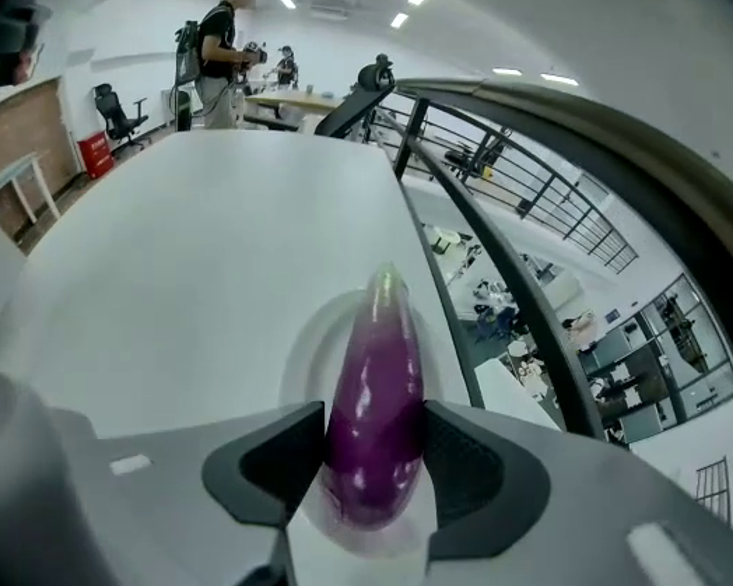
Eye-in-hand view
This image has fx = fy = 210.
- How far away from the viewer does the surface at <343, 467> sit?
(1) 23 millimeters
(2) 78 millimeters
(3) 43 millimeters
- 2
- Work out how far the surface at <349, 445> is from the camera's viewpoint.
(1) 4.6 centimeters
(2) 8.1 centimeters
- 2
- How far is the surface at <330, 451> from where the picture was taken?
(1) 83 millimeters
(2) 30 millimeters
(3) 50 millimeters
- 1
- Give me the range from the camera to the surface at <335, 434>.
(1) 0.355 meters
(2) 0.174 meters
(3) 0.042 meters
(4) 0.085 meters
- 4
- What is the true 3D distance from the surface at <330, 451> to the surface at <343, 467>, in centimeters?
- 1.0 centimeters
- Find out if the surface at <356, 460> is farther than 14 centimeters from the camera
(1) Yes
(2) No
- 2
